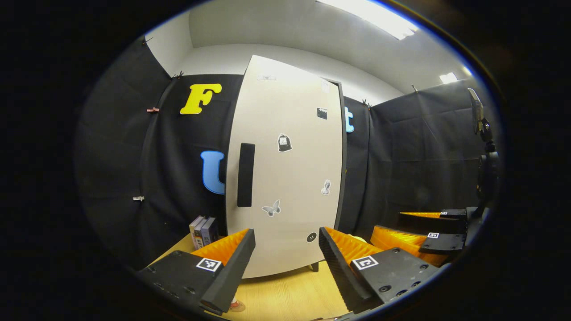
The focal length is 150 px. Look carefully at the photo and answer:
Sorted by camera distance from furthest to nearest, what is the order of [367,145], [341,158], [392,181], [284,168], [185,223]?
[367,145], [392,181], [185,223], [341,158], [284,168]

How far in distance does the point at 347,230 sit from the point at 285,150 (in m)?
1.11

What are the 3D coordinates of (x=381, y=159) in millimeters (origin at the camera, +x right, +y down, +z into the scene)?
(833, -22, 1018)

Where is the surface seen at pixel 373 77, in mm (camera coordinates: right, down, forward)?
(1220, -1300, 1336)

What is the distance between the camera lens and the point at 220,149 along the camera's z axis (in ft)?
2.78

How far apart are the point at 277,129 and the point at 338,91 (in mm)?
351

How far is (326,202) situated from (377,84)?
196.2cm

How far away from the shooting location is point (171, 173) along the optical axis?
2.410ft

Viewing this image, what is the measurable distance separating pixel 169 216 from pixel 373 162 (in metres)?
1.70

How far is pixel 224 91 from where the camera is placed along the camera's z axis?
89.8 centimetres

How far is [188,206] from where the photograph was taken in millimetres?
749

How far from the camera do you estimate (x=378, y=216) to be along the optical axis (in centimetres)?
92.4

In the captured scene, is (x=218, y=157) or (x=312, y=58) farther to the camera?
(x=312, y=58)

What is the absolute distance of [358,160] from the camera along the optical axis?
1.07 meters

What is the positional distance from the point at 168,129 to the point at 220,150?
46.2 centimetres

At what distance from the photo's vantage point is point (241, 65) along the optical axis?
985 millimetres

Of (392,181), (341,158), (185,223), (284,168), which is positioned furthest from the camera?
(392,181)

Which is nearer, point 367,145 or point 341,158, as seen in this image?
point 341,158

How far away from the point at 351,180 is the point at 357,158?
21.9cm

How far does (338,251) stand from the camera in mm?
86

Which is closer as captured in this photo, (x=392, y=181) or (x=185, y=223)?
(x=185, y=223)

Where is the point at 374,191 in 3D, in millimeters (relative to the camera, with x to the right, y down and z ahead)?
(765, 290, 1006)

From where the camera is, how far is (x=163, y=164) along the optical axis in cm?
71.7
